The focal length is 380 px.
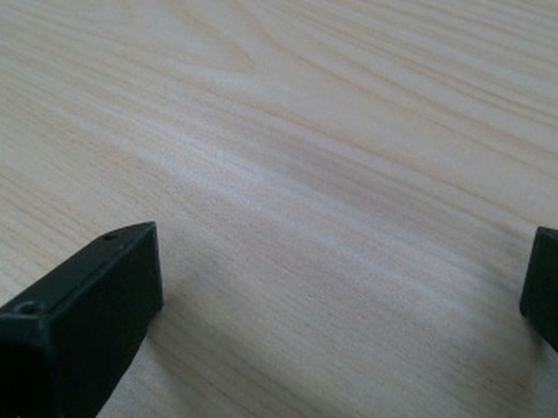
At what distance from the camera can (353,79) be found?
0.433 ft

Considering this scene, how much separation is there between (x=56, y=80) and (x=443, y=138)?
13.5 cm

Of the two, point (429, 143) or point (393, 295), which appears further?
point (429, 143)

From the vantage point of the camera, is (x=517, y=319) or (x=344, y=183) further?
(x=344, y=183)

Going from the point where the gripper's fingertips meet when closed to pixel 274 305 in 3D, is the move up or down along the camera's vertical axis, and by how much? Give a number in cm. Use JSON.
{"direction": "down", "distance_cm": 1.8}

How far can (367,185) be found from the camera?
11.2cm

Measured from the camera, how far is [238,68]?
5.40 inches

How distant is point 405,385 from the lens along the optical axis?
87 mm

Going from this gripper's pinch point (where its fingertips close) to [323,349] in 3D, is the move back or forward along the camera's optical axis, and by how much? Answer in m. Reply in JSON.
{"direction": "back", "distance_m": 0.019}

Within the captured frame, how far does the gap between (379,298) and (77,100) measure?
119 millimetres

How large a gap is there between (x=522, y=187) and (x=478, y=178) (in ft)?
0.043

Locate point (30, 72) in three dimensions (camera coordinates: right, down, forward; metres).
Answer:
(-0.089, -0.049, 0.141)

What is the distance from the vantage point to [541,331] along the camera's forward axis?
0.273 ft

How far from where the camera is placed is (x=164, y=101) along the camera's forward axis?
131mm

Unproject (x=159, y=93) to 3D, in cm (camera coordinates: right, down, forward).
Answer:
(-4.1, -4.0, 13.4)

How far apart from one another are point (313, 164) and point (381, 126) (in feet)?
0.089

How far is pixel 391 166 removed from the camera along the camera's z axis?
0.115 m

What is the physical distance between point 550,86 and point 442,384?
0.109 metres

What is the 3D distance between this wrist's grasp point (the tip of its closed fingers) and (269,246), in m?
0.020

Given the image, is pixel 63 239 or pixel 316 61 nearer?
pixel 63 239

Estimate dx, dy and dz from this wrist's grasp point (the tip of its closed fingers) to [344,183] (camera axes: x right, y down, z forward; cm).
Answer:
(0.4, -1.4, 0.1)

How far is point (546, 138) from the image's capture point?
116 millimetres

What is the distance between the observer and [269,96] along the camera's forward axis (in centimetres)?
13.0

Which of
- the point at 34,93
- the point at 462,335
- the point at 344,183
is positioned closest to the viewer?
the point at 462,335

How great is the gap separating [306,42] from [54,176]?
3.83 inches

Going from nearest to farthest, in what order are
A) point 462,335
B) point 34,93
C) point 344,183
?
point 462,335
point 344,183
point 34,93

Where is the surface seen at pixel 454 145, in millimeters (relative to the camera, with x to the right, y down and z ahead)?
(56, -20, 117)
